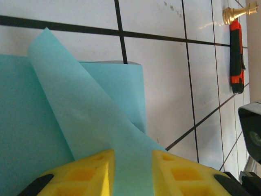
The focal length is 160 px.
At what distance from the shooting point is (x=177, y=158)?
0.079m

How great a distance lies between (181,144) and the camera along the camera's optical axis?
168 millimetres

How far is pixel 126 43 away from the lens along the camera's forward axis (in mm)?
112

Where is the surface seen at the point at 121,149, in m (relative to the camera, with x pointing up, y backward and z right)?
(-0.032, -0.100, -0.005)

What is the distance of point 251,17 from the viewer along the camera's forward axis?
1.544 ft

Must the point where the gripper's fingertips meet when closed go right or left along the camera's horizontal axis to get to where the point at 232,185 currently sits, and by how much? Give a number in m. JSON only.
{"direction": "right", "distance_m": 0.035}

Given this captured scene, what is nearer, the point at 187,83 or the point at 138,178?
the point at 138,178

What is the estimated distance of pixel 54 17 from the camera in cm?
7.8

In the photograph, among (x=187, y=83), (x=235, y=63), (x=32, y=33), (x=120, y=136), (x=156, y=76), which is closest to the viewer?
(x=32, y=33)

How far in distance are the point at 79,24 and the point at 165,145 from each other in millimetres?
117

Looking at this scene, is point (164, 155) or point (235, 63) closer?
point (164, 155)

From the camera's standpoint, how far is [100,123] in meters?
0.091

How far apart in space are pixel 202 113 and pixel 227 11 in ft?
0.660

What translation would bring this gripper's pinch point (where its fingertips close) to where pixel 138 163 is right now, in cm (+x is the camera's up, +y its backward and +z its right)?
(-0.9, -1.3, 0.5)

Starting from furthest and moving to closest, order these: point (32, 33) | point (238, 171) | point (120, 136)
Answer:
point (238, 171) → point (120, 136) → point (32, 33)

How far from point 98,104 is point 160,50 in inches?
3.28

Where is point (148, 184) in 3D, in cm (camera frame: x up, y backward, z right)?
(-5.8, -11.0, 1.3)

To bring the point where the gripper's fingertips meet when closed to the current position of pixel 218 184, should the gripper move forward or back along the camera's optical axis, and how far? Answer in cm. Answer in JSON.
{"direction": "back", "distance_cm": 3.6}

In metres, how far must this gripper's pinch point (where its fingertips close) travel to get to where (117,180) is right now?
0.020

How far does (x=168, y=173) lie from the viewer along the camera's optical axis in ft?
0.214

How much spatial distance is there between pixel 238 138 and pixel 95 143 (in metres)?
0.388

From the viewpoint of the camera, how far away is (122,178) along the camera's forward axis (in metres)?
0.102

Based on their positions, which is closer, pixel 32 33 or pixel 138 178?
pixel 32 33

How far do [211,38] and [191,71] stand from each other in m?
0.095

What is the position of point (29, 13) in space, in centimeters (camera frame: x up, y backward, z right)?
(3.8, -7.0, -4.4)

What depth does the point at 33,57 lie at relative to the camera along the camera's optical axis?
0.071 meters

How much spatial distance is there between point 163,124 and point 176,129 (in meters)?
0.024
